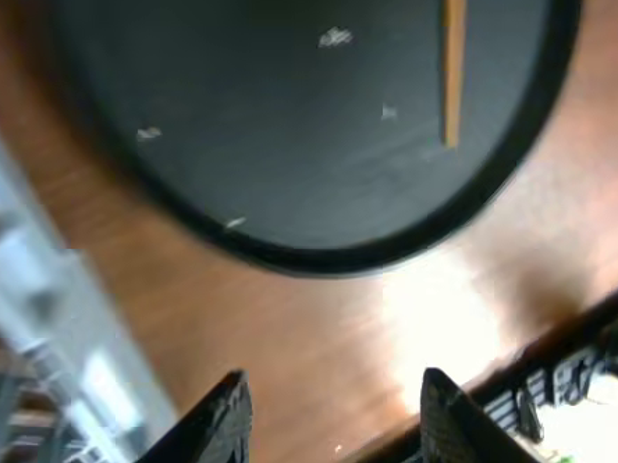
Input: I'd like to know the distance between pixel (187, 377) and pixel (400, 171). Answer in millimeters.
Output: 217 millimeters
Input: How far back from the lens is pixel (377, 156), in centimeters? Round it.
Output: 33 centimeters
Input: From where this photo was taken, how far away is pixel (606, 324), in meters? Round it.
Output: 0.50 meters
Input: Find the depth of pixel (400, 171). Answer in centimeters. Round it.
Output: 34 centimeters
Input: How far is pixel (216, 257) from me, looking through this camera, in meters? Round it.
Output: 0.31 meters
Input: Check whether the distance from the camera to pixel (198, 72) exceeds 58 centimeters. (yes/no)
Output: No
